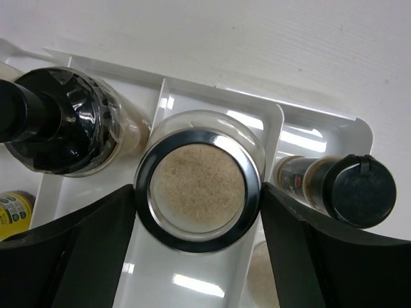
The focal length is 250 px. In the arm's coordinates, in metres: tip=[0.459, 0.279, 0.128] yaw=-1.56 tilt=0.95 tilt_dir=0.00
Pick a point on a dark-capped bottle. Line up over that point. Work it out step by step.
Dark-capped bottle: at (356, 189)
Spot straight below the gripper: (197, 188)
Gap right in the picture ~ 0.086 m
Gap up in the picture ~ 0.000 m
Picture right, in the arm's axes = (cos(yaw), sin(yaw)) = (cos(-1.56), sin(-1.56)) = (0.011, -1.000)
Picture up, in the arm's axes = (-sin(yaw), cos(yaw)) = (1.000, 0.011)
Move = gap right * picture right + gap up * picture up = 0.086 * (0.011, -1.000) + 0.000 * (1.000, 0.011) = (0.001, -0.086) m
New position = tip + move = (0.459, 0.279) + (0.001, -0.086) = (0.460, 0.193) m
Length of the move = sqrt(0.001**2 + (-0.086)**2) = 0.086 m
Lined up before the move (within 0.02 m)? 0.086 >= 0.02, so no
